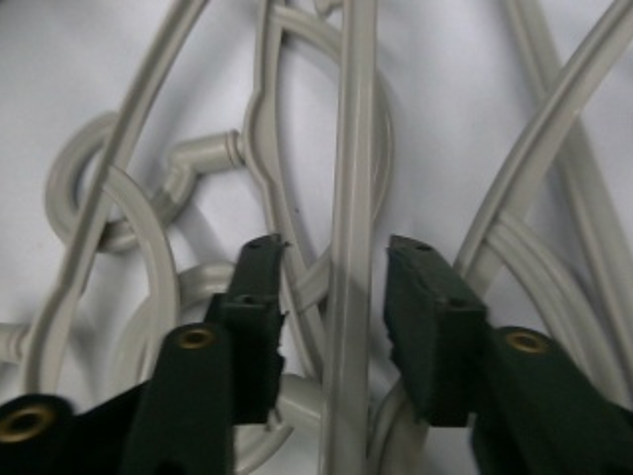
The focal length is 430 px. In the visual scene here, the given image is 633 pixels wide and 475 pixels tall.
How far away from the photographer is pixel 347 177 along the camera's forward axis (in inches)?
4.07

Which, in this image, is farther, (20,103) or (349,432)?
(20,103)

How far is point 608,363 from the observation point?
0.311 ft

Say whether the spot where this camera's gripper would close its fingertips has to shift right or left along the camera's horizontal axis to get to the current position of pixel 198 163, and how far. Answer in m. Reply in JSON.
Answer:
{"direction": "left", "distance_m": 0.046}

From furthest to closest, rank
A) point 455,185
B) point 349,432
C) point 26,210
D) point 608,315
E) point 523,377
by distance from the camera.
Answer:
point 26,210
point 455,185
point 608,315
point 349,432
point 523,377

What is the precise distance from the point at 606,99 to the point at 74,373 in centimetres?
20.5

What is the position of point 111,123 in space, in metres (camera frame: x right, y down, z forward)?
(-0.086, -0.048, 0.175)

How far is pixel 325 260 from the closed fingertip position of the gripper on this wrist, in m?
0.020

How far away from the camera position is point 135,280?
0.507 ft

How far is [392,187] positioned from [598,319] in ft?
0.235

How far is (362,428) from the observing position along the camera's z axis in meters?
0.089

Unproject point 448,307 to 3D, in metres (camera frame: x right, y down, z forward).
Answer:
(0.022, 0.012, 0.073)

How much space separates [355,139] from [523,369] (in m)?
0.064

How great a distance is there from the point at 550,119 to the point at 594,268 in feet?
0.166

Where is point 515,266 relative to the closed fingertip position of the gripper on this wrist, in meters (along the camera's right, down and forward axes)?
(0.043, 0.000, -0.012)

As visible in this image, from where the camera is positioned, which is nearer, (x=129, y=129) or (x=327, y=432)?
(x=327, y=432)

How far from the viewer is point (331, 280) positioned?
0.320 ft

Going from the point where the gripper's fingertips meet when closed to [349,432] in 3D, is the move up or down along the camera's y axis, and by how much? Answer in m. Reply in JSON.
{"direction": "down", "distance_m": 0.034}

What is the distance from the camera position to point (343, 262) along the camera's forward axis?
97 millimetres

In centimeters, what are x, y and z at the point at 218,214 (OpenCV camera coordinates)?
(-3.6, -0.8, 15.6)

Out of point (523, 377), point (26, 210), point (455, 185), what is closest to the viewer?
point (523, 377)

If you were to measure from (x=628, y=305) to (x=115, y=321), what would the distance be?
0.161 metres

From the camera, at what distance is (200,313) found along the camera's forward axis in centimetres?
14.3

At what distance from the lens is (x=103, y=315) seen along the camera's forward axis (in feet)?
0.499

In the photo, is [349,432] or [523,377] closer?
[523,377]

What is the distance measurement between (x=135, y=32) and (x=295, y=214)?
0.393ft

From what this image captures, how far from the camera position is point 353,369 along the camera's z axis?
9.2 cm
